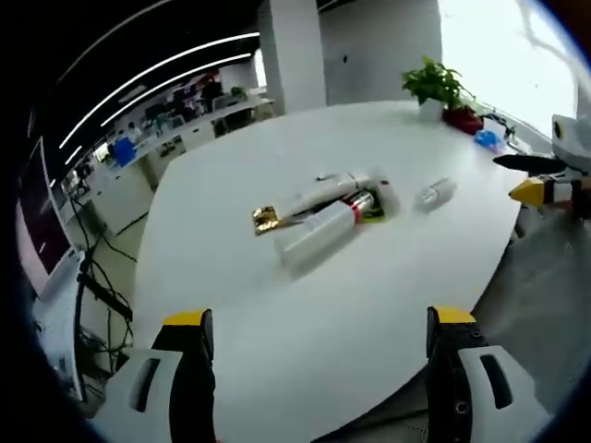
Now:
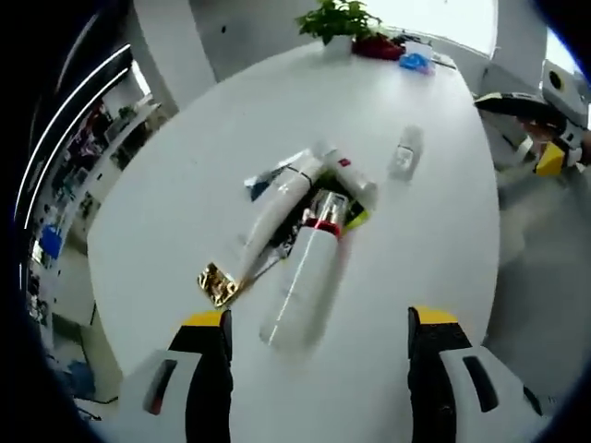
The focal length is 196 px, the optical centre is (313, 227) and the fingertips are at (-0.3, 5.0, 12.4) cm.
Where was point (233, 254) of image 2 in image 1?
[287, 202]
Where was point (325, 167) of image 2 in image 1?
[371, 181]
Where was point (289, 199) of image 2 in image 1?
[338, 190]
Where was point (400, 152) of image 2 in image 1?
[429, 191]
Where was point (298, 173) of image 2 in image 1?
[352, 179]
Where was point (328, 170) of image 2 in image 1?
[372, 184]
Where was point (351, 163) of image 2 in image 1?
[388, 184]
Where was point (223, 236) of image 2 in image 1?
[285, 196]
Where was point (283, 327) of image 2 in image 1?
[293, 249]
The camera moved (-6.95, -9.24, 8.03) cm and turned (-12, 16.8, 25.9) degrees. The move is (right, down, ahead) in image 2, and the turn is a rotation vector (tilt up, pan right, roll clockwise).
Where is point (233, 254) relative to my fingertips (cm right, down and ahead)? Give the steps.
In image 1: (287, 202)
Lens distortion: small
Without the rotation = (287, 202) rotated by (12, -16.8, -25.9) degrees = (203, 185)
Disparity in y = 185 − 254 = -69 px
Pixels from centre = 185 − 227 = -42 px
Depth = (focal length × move down − pixels from centre × move ahead) ÷ disparity = (196 × (-9.24) − (-42) × 8.03) ÷ (-69) = (-1811.04 − (-337.26)) ÷ (-69) = -1473.78 ÷ (-69) = 21.4 cm
Right of the camera ≈ -9.4 cm
Down from the camera ≈ 3.2 cm
From the fingertips = (right, down, depth) − fingertips = (-9.4, 3.2, 21.4) − (-0.3, 5.0, 12.4) = (-9.1, -1.8, 9.0) cm
Is that point where the fingertips would close? no
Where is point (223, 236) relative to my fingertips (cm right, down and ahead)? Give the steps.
In image 1: (285, 196)
Lens distortion: small
Without the rotation = (285, 196) rotated by (12, -16.8, -25.9) degrees = (197, 180)
Disparity in y = 180 − 236 = -56 px
Pixels from centre = 180 − 227 = -47 px
Depth = (focal length × move down − pixels from centre × move ahead) ÷ disparity = (196 × (-9.24) − (-47) × 8.03) ÷ (-56) = (-1811.04 − (-377.41)) ÷ (-56) = -1433.63 ÷ (-56) = 25.6 cm
Right of the camera ≈ -12.6 cm
Down from the camera ≈ 1.3 cm
From the fingertips = (right, down, depth) − fingertips = (-12.6, 1.3, 25.6) − (-0.3, 5.0, 12.4) = (-12.3, -3.7, 13.2) cm
Is that point where the fingertips would close? no
